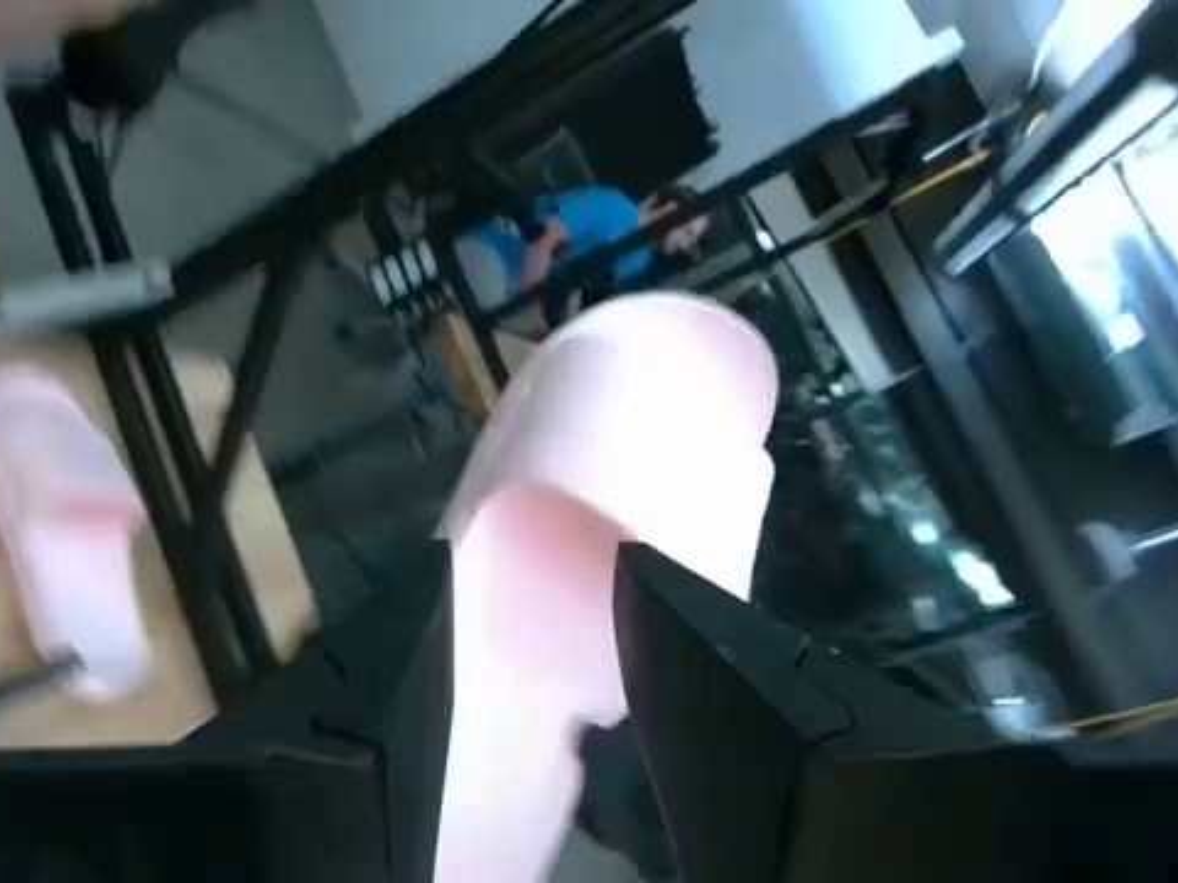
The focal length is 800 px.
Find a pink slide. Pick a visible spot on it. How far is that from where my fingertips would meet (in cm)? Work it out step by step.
Where the fingertips would meet: at (552, 572), depth ≈ 10.9 cm
Pink slide: at (57, 481), depth ≈ 56.3 cm
Forward = object depth - fingertip depth = 56.3 - 10.9 = 45.4 cm
Right of the fingertips ≈ -30.5 cm
Down from the fingertips ≈ 1.4 cm
Straight-line distance = √(forward² + right² + down²) = √(45.4² + (-30.5)² + 1.4²) = 54.7 cm
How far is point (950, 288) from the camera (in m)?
3.500
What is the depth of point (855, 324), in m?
3.642
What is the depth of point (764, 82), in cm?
357.5
